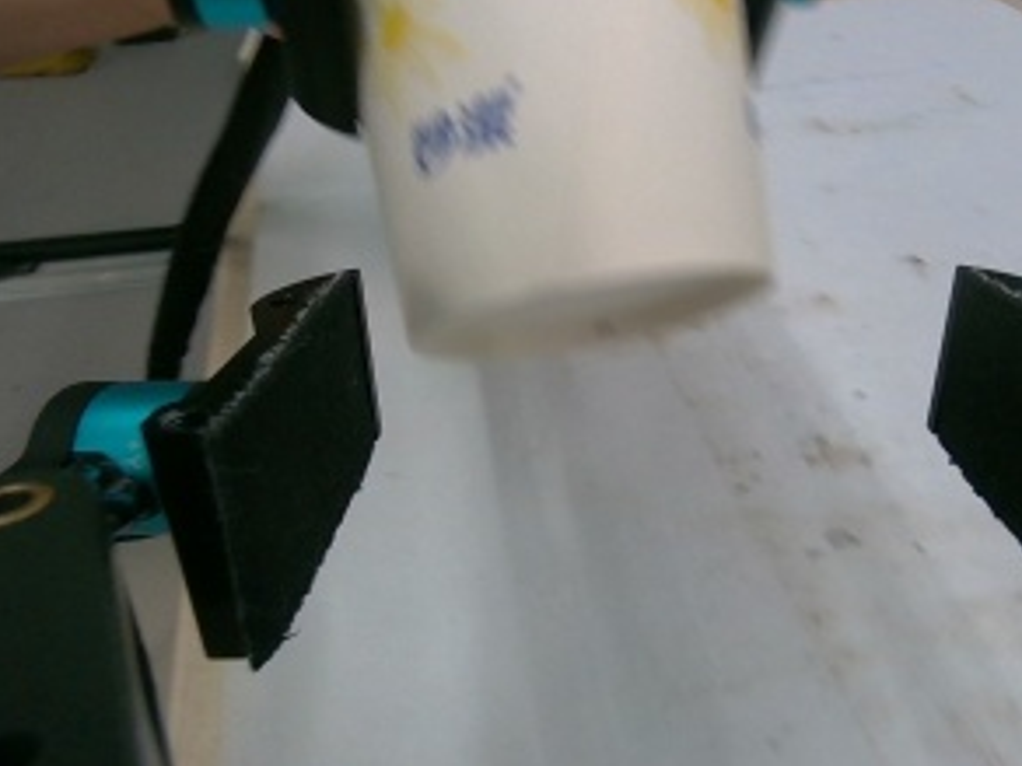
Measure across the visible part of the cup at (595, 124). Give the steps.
Real size ≈ 5.0 cm
Opposite edges: (371, 151), (747, 106)
Size in pixels = √((747 - 371)² + (151 - 106)²) = 379 px
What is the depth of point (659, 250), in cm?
9.0
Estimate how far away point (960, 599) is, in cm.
19.7
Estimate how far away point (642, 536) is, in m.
0.211
